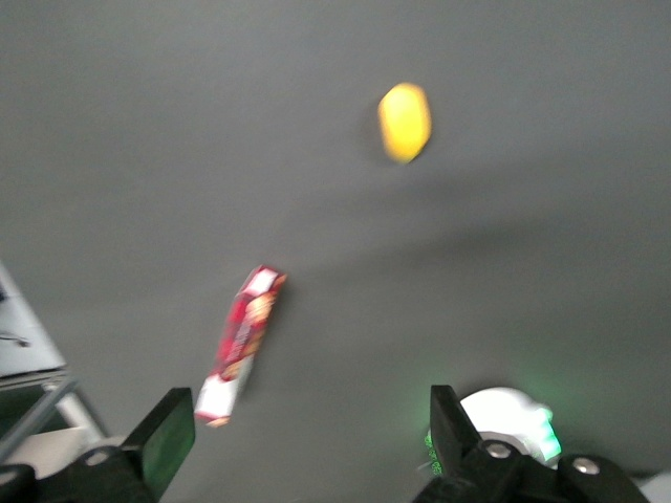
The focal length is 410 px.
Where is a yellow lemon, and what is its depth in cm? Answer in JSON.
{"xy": [404, 124], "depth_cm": 41.4}
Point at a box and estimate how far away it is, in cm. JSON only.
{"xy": [241, 341], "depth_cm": 47.5}
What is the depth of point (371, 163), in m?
0.462
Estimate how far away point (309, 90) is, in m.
0.431
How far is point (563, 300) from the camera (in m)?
0.530
